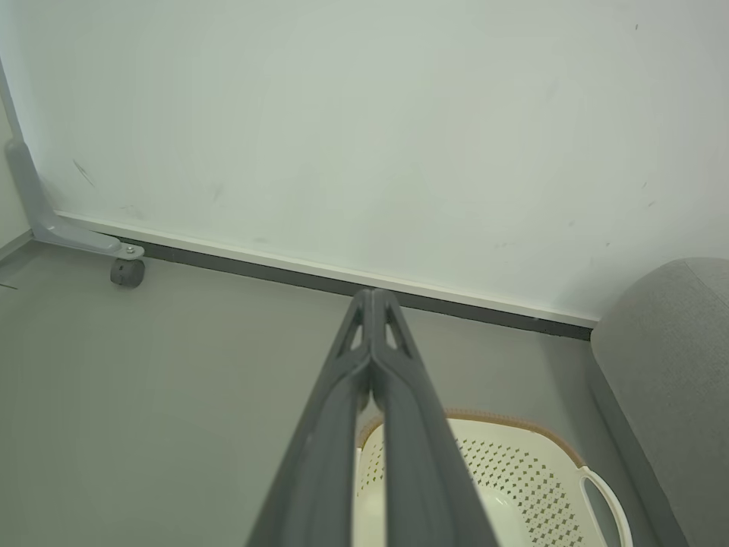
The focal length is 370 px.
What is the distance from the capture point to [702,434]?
440 millimetres

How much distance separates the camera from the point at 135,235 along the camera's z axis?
0.740 m

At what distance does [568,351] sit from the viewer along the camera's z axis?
0.816m

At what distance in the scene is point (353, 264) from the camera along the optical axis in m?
0.775

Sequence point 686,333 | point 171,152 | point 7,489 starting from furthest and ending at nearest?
1. point 171,152
2. point 686,333
3. point 7,489

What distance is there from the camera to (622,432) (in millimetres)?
577

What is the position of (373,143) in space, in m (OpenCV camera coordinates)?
(0.018, -0.223, 0.636)

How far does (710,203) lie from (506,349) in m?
0.464

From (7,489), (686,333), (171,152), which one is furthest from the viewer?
(171,152)

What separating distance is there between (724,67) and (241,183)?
2.645 ft

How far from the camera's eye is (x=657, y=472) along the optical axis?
1.602ft

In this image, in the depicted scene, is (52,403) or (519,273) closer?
(52,403)

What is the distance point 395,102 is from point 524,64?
0.661 ft

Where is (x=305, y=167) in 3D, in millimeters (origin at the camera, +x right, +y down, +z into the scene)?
(-104, -190, 667)

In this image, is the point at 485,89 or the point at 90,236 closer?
the point at 485,89

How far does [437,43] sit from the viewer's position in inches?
21.73

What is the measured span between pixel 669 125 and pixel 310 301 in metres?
0.714

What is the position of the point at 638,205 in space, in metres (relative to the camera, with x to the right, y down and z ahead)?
(0.509, -0.127, 0.667)

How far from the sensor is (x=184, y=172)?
68.3 cm

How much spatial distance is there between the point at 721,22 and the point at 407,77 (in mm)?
460

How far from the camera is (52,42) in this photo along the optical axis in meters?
0.570

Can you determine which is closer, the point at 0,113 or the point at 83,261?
the point at 0,113

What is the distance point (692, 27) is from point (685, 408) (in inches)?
21.50
